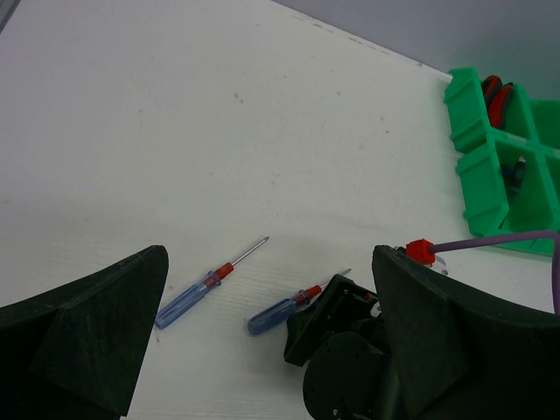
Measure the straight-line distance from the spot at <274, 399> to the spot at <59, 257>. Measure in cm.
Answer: 27.7
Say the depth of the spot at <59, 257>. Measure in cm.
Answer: 35.2
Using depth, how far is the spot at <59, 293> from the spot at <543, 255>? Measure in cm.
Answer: 72.7
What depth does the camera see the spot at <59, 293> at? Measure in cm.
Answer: 9.1
